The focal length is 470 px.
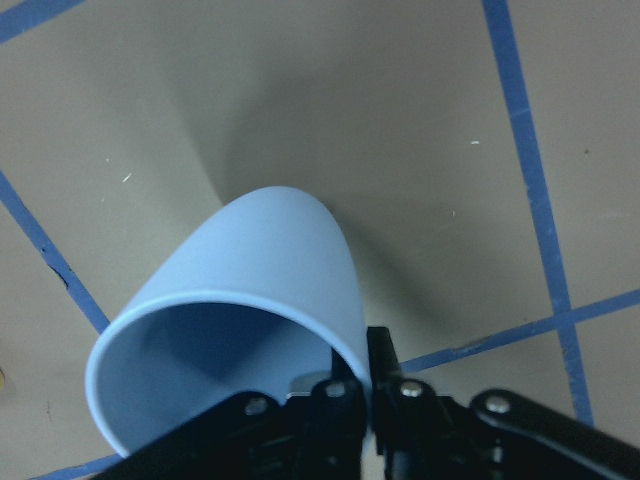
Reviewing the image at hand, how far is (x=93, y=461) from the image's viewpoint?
0.304 m

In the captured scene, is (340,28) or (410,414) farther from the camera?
(340,28)

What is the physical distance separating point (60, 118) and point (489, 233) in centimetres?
20.9

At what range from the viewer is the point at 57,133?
0.212 metres

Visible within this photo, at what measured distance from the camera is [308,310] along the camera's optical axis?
0.397 feet

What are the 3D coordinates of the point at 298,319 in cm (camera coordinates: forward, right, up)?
(11.9, -0.8, -2.1)

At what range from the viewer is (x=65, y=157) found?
0.217m

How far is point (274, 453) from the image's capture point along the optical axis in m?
0.105

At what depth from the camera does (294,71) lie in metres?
0.201

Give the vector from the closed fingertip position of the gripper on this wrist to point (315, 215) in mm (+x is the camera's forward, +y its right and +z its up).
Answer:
(31, -17, 48)

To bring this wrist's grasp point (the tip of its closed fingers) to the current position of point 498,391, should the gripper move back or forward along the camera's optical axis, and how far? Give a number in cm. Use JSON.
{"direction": "back", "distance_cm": 5.0}

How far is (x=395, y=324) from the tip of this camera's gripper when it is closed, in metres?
0.104

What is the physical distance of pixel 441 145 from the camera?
0.216 m

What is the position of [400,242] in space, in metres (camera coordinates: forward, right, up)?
(0.237, 0.037, -0.002)

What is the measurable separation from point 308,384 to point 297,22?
0.144m

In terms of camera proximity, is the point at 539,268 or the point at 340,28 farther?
the point at 539,268

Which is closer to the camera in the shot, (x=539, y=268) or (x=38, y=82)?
(x=38, y=82)

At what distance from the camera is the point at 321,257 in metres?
0.154

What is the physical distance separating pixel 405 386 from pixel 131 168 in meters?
0.169

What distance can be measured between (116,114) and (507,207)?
188 mm

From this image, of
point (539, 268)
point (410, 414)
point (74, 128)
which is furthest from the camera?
point (539, 268)

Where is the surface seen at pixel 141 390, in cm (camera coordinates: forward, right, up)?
(14.8, -5.9, -4.8)

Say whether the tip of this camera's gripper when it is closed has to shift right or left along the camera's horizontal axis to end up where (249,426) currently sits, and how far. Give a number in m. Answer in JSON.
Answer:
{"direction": "left", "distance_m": 0.028}

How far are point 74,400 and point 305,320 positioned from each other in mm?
233

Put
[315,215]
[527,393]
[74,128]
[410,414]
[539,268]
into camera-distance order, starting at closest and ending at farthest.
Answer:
[410,414]
[315,215]
[74,128]
[539,268]
[527,393]

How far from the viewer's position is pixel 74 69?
200 millimetres

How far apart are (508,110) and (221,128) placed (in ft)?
0.424
